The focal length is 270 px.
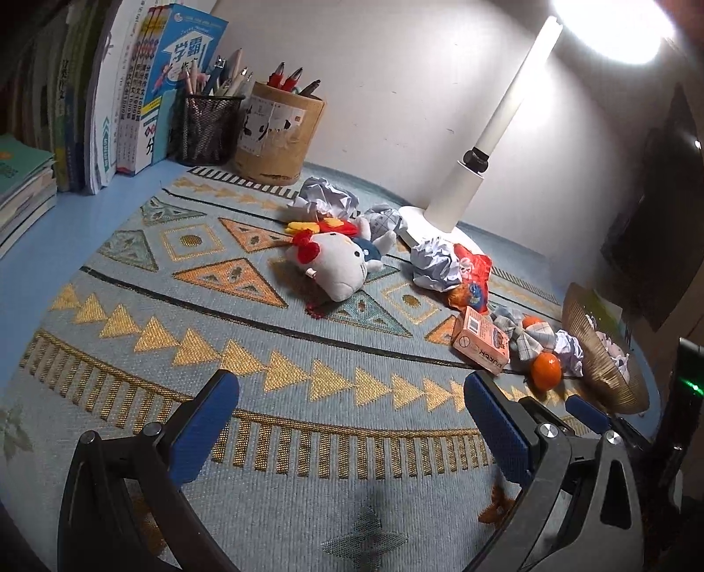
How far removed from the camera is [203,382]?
0.404ft

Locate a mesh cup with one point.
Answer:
(207, 128)

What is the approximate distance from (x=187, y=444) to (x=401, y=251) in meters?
0.286

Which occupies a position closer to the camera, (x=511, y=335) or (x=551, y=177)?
(x=511, y=335)

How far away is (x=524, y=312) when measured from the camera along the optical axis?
0.342 metres

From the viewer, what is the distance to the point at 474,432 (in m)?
0.163

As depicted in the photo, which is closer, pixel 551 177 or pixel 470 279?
pixel 470 279

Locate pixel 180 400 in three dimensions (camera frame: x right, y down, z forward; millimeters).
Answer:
(-85, 54, 110)

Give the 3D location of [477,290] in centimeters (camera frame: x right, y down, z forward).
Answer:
(13.6, -0.4, 26.5)

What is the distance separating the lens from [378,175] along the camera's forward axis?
1.283 feet

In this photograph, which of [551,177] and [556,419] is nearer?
[556,419]

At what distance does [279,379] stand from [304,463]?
0.163 ft

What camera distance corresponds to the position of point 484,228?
45.1cm

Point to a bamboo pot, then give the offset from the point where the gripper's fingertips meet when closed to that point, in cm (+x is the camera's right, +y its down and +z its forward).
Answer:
(275,137), offset (-8.3, -21.4, 13.3)

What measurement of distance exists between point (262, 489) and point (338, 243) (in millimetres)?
165

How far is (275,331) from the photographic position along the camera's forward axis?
0.545ft

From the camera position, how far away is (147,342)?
4.78 inches

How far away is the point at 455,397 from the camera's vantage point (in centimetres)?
18.1

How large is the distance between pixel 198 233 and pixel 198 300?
0.248ft
